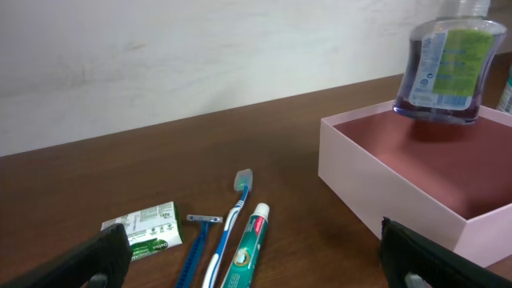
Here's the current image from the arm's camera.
Q1. If the green-and-white soap packet at pixel column 152, row 224 and the green toothpaste tube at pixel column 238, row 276 were swept leftward together in the camera's view, which of the green-and-white soap packet at pixel column 152, row 224 or the green toothpaste tube would be at the back, liable to be bumped from behind?
A1. The green toothpaste tube.

Q2. Suppose this picture is shown in an ordinary, unmirrored preview. Does the green toothpaste tube appear on the right or left side of the green-and-white soap packet at pixel column 152, row 224?
A2. Right.

